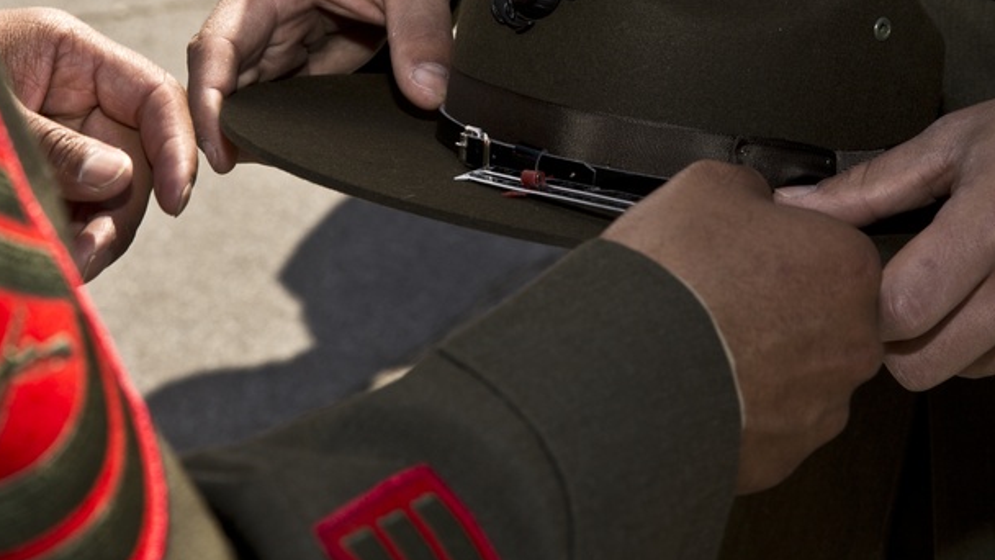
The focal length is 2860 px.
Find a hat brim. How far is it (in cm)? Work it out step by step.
Position in the image: (409, 158)
Edges: (223, 113), (891, 256)
Size in the image = sqrt((891 - 223)^2 + (256 - 113)^2) = 683 px
Actual size ≈ 29.9 cm
Depth = focal length * actual size / size in the image = 2860 * 29.9 / 683 = 125.2 cm
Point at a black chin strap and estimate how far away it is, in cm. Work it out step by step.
Position in the image: (607, 140)
Edges: (441, 123), (873, 156)
Size in the image = sqrt((873 - 441)^2 + (156 - 123)^2) = 433 px
Actual size ≈ 17.8 cm
Depth = focal length * actual size / size in the image = 2860 * 17.8 / 433 = 117.6 cm
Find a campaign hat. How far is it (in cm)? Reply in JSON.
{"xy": [635, 45], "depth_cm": 117.2}
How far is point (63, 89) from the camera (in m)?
1.325
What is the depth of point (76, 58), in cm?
131.6
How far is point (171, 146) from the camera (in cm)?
130.1
